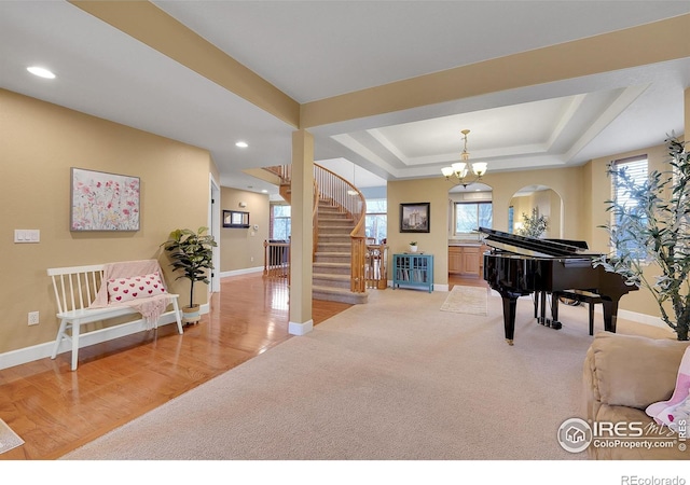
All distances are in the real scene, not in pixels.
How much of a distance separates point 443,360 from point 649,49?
2864mm

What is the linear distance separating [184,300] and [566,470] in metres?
4.30

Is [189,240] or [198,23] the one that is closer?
[198,23]

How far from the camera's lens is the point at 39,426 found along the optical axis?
1.71 meters

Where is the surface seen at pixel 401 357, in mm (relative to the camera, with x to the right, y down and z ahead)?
(551, 1118, 2705)

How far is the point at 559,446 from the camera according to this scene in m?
1.55

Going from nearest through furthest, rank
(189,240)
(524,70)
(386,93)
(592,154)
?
(524,70) < (386,93) < (189,240) < (592,154)

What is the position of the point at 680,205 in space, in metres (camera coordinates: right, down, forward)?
(1.92, -0.21, 1.59)

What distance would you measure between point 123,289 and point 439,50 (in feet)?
12.7

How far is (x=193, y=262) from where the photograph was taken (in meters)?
3.59

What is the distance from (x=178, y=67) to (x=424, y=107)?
2.07 meters

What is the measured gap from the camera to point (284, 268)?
827cm

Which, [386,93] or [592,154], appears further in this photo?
[592,154]

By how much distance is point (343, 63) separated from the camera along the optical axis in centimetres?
246

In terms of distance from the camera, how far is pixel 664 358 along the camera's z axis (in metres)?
1.20

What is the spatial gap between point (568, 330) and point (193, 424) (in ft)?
13.7

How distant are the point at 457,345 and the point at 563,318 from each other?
2.18 meters

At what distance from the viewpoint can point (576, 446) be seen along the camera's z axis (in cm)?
155

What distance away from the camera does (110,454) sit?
147cm

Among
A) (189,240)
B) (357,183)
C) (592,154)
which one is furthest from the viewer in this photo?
(357,183)

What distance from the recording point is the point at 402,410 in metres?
1.87

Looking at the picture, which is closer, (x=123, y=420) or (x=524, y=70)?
(x=123, y=420)

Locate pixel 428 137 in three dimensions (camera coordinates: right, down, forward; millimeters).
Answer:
(1393, -1752, 4633)
